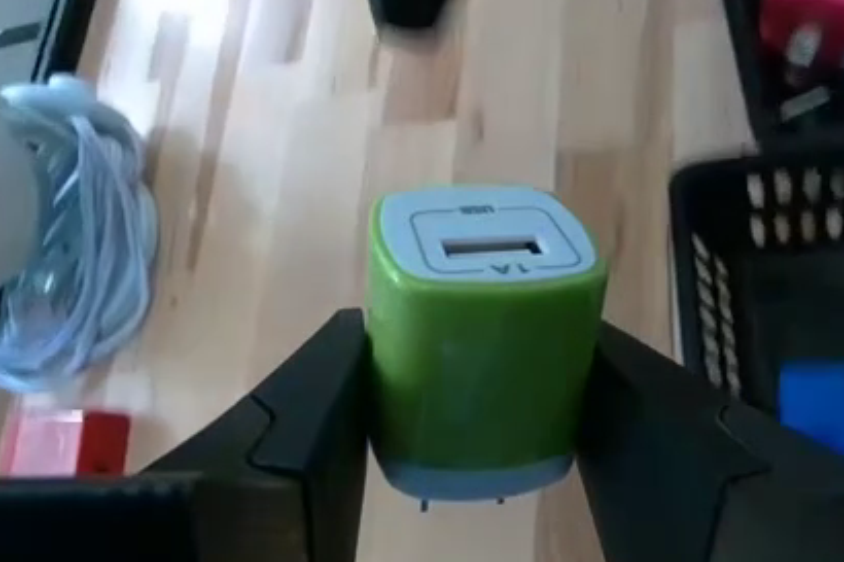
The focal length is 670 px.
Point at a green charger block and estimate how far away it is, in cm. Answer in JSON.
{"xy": [486, 326], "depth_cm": 8.2}
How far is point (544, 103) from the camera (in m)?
0.280
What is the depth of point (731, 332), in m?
0.212
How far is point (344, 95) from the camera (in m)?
0.332
